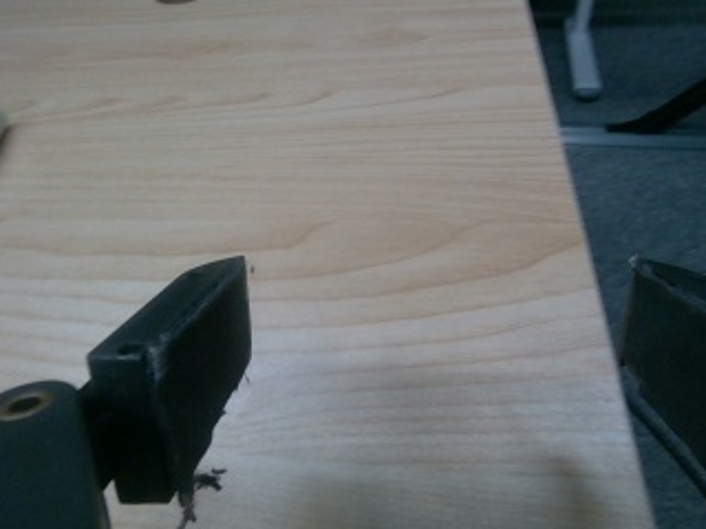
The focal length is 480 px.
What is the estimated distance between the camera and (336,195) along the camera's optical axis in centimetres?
19.3

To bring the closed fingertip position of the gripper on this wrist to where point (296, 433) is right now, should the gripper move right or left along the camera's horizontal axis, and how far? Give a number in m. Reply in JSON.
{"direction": "left", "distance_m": 0.032}

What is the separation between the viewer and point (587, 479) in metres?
0.11

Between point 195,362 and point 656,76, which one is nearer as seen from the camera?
point 195,362

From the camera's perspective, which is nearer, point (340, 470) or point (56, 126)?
point (340, 470)

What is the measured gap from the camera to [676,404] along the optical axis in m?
0.08

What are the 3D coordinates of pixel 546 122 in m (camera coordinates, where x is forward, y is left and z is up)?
(0.212, -0.088, 0.065)

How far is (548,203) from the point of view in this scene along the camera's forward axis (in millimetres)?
176

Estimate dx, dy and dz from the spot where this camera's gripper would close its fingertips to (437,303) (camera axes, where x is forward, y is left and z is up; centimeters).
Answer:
(3.9, -1.0, -0.6)

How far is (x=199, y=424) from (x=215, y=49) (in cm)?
28.4

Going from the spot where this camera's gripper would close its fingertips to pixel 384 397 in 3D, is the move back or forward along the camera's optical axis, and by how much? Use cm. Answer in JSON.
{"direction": "forward", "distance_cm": 2.0}

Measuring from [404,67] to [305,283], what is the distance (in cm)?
15.7

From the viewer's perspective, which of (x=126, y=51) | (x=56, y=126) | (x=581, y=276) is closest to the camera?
(x=581, y=276)

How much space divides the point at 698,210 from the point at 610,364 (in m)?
1.16

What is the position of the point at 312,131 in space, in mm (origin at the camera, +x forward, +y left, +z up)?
(227, 19, 63)

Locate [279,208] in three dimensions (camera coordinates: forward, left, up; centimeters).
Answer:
(19.1, 2.9, 2.2)

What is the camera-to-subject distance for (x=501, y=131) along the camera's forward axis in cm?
21.1

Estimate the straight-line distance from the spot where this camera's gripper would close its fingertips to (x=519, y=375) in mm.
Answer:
43

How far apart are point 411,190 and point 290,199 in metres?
0.05

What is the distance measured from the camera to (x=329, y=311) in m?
0.15

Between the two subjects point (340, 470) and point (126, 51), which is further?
point (126, 51)

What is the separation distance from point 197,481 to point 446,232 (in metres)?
0.11

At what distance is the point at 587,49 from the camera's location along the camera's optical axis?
1391mm

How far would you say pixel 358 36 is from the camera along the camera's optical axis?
11.64 inches

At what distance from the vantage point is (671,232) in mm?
998

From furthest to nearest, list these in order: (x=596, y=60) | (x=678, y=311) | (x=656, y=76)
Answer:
1. (x=596, y=60)
2. (x=656, y=76)
3. (x=678, y=311)

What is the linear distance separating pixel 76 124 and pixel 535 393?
254 millimetres
